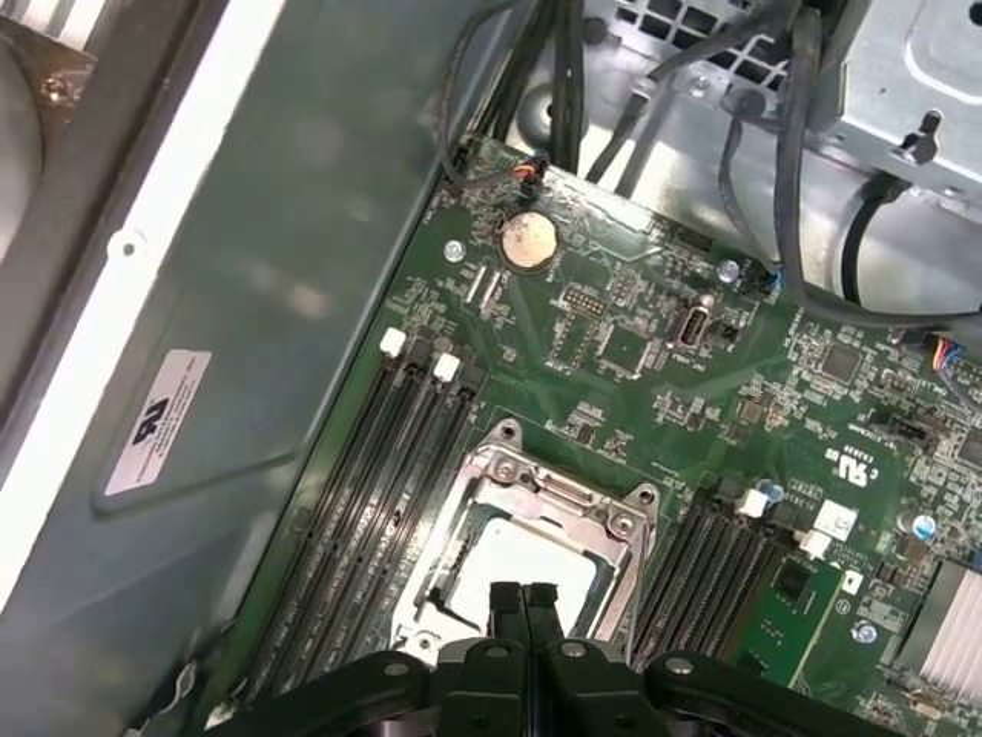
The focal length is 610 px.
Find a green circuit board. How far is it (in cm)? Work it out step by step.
Position in the image: (783, 395)
Edges: (384, 299), (965, 559)
Apparent span = √((965 - 384)² + (559 - 299)²) = 637 px
Actual span ≈ 23.4 cm
Distance = focal length · actual span / apparent span = 610 · 23.4 / 637 = 22.4 cm
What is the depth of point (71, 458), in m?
0.079
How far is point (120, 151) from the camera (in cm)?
7.8
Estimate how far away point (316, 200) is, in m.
0.137
